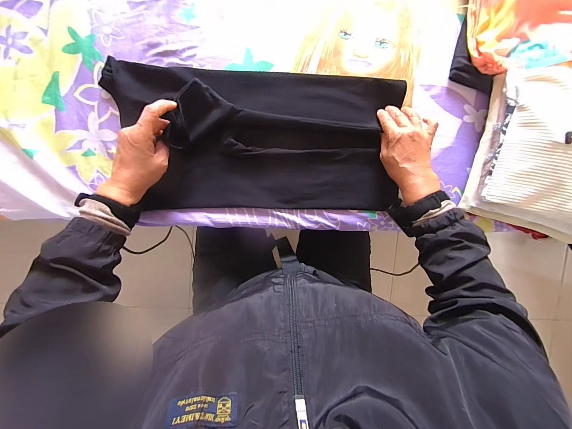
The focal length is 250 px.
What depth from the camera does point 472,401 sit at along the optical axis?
19.8cm

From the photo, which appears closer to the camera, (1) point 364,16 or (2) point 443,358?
(2) point 443,358

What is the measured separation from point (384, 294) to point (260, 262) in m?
0.680

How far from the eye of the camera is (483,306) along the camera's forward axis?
320mm

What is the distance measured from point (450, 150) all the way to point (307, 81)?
313 mm

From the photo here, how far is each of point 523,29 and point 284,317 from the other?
2.107 feet

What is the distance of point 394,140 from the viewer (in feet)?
1.376

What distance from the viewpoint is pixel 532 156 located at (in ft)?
1.276

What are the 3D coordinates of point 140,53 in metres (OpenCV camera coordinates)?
(-0.243, -0.269, 0.421)

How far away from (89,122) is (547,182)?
753mm

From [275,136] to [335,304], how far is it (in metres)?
0.320

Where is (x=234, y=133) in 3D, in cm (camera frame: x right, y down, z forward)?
(-8.9, -14.0, 43.4)

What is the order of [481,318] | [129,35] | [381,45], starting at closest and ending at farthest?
[481,318], [129,35], [381,45]

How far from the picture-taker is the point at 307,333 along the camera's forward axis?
0.804 ft

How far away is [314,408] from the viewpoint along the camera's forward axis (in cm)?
19.9

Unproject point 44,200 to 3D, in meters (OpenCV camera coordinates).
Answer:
(-0.403, -0.023, 0.420)

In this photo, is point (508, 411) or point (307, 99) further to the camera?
point (307, 99)

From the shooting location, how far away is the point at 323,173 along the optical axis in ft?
1.548

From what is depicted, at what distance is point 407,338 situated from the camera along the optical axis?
0.226 m

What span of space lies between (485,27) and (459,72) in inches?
3.42

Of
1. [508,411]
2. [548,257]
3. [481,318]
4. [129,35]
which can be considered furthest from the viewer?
[548,257]

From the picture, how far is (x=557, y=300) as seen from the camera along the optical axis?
1165 millimetres

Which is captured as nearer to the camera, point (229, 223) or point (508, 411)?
point (508, 411)
